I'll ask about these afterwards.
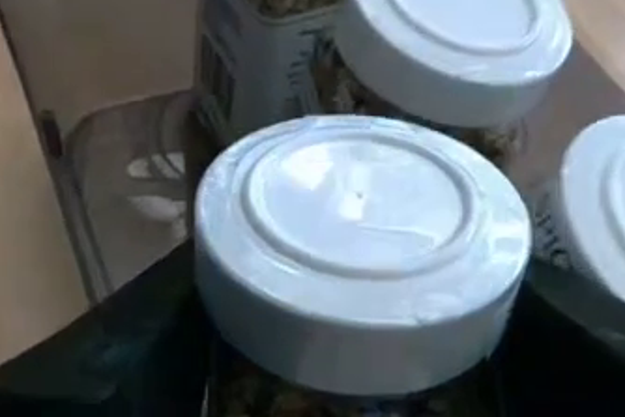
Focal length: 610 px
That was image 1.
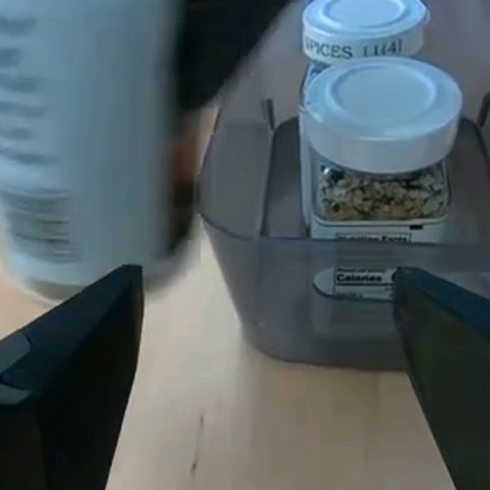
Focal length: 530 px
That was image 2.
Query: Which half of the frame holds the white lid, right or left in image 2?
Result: right
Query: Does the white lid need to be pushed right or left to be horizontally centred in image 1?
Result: left
